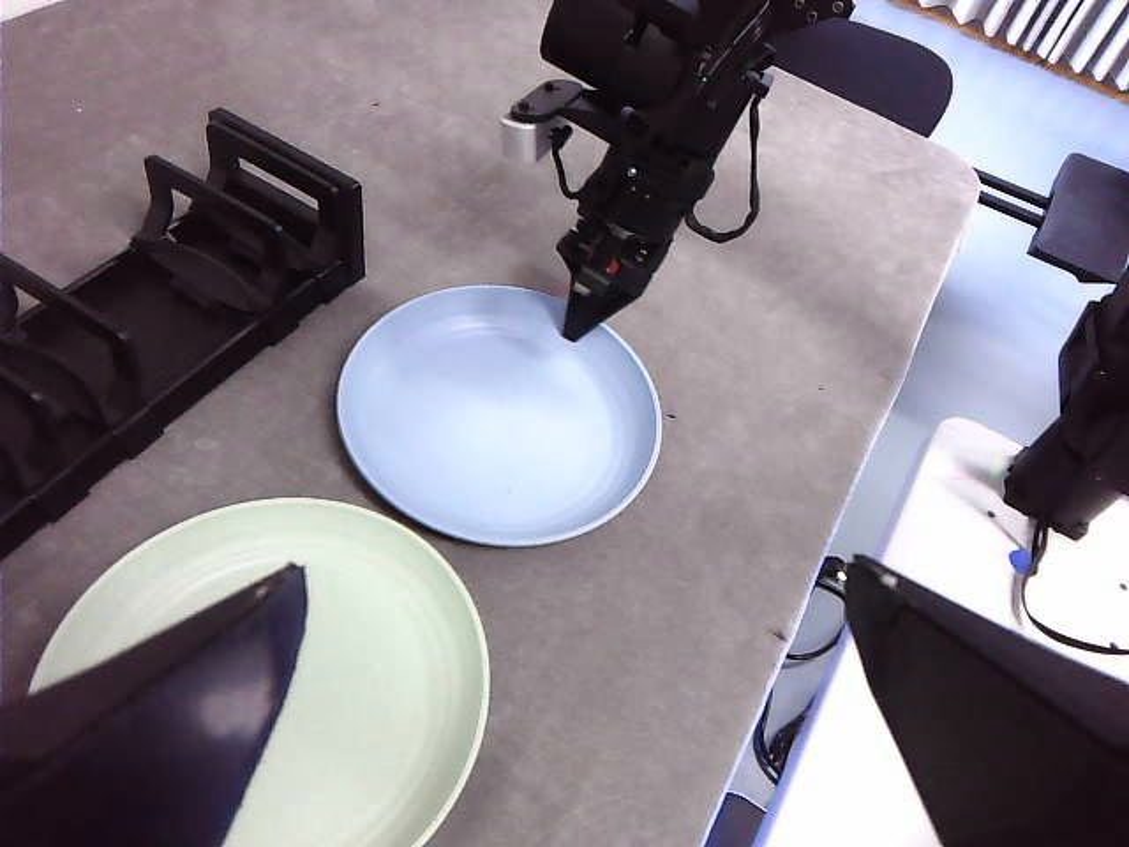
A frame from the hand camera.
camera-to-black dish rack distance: 21 inches
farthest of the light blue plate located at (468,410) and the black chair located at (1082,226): the black chair
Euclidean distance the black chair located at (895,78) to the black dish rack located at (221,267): 60 inches
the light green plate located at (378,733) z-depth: 15 inches
